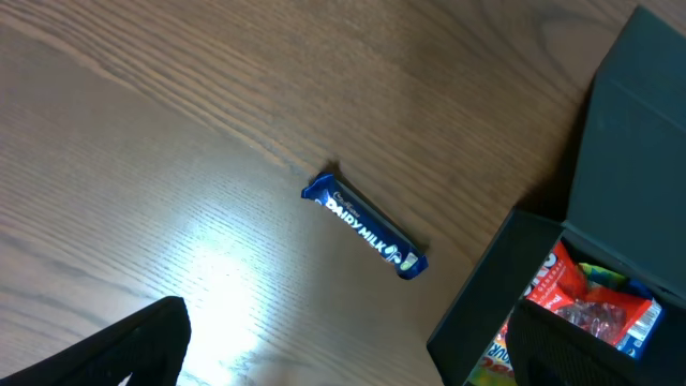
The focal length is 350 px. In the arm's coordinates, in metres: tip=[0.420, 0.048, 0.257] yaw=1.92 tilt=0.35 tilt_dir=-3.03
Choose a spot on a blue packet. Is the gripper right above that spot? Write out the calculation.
Blue packet: pixel (327, 191)
Going straight down, the gripper lands at: (322, 200)
Error right in the image ≈ 0.004 m
Error up in the image ≈ 0.009 m
Image right, in the arm's axes = (cos(yaw), sin(yaw)) = (cos(1.92), sin(1.92)) = (-0.342, 0.940)
Image up, in the arm's axes = (-sin(yaw), cos(yaw)) = (-0.940, -0.342)
Move = error right × image right + error up × image up = 0.004 × (-0.342, 0.940) + 0.009 × (-0.940, -0.342) = (-0.010, 0.001) m
New position = tip + move = (0.420, 0.048) + (-0.010, 0.001) = (0.410, 0.049) m
Distance to move = √((-0.010)² + 0.001²) = 0.010 m
Lined up (within 0.02 m)? 0.010 < 0.02, so yes
